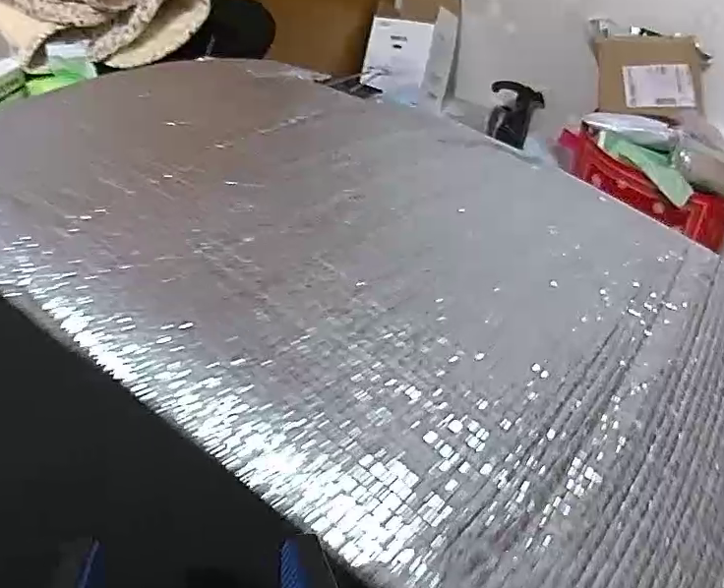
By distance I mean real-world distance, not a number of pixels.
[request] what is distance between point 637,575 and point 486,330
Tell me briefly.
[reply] Straight-line distance, point 637,575 to point 486,330: 0.114 meters.
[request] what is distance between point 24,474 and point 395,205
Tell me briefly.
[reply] Straight-line distance, point 24,474 to point 395,205: 0.225 meters.
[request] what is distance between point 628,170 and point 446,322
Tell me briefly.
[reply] Straight-line distance, point 628,170 to point 446,322: 0.805 meters.
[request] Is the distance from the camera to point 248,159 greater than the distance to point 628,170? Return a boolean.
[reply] false
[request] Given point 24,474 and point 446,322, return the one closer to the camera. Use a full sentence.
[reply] Looking at point 24,474 and point 446,322, the camera sits closer to point 24,474.
